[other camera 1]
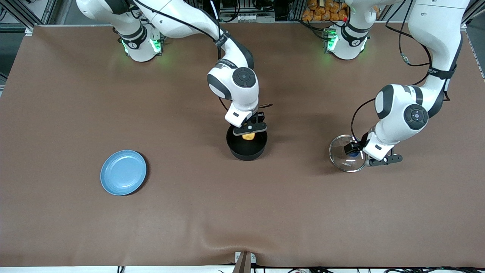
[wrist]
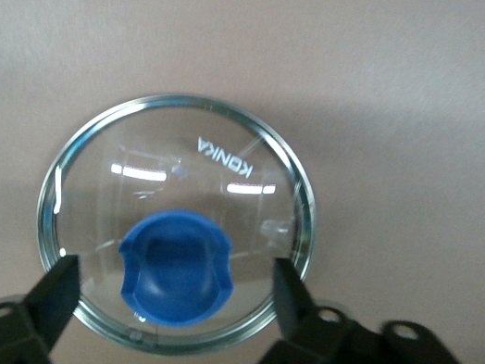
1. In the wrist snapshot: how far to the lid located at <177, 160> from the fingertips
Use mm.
79 millimetres
